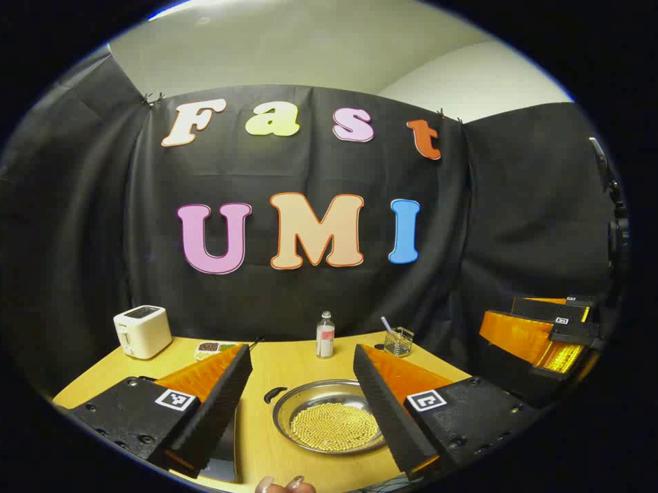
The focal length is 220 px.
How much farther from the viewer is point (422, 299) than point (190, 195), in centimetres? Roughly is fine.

18

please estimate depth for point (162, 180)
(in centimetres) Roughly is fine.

69

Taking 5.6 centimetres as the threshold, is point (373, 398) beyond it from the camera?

Yes.

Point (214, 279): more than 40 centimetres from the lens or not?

Yes.

